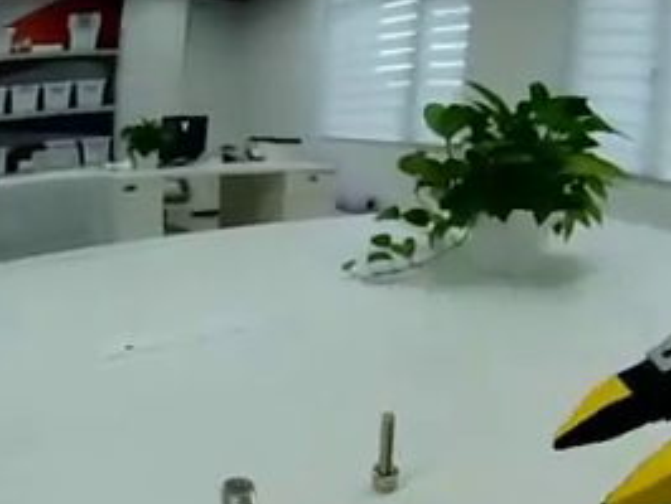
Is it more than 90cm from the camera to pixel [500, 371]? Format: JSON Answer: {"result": false}
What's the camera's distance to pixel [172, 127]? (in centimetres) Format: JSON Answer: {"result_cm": 319.0}
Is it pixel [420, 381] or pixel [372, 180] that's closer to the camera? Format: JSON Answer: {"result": "pixel [420, 381]"}
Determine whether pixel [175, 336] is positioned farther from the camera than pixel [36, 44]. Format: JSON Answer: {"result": false}
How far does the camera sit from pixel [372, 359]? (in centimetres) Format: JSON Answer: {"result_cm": 58.4}
